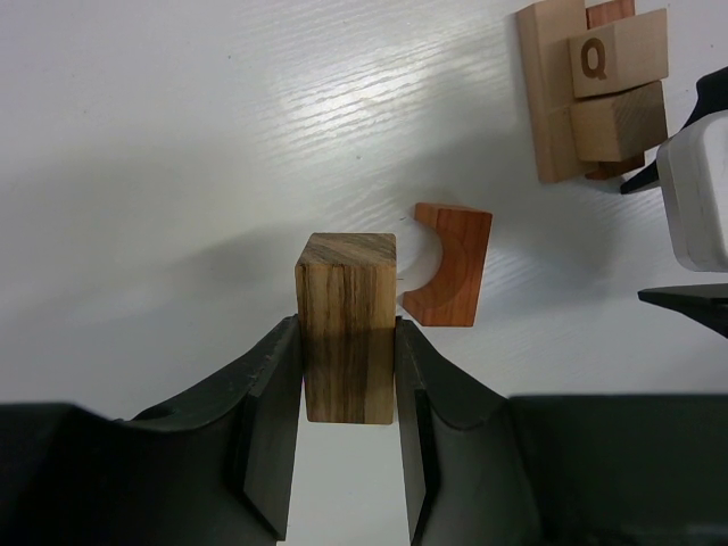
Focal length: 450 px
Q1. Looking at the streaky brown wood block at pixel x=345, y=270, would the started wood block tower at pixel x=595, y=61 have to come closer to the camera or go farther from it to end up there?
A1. closer

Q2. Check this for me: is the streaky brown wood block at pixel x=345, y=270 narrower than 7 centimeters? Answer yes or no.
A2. yes

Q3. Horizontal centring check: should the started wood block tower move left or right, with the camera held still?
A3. left

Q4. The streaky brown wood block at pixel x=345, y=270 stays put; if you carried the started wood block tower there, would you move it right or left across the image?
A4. left

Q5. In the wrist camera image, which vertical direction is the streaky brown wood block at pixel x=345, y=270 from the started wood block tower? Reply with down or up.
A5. down

